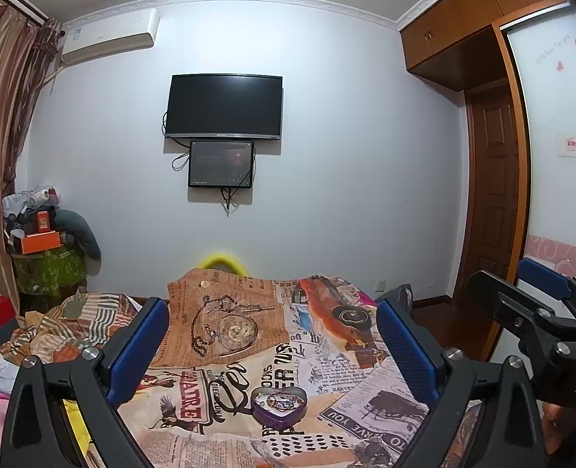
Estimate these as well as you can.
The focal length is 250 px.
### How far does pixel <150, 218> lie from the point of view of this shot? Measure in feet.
About 4.9 feet from the camera.

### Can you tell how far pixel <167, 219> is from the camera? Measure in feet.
Roughly 5.0 feet from the viewpoint.

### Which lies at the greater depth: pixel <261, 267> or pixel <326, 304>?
Pixel <261, 267> is further away.

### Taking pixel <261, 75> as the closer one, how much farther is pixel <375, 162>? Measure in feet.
Pixel <375, 162> is 1.0 feet farther back.

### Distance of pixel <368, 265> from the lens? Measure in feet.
Somewhere near 6.1 feet.

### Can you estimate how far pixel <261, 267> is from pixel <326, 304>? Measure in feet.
Around 2.7 feet.

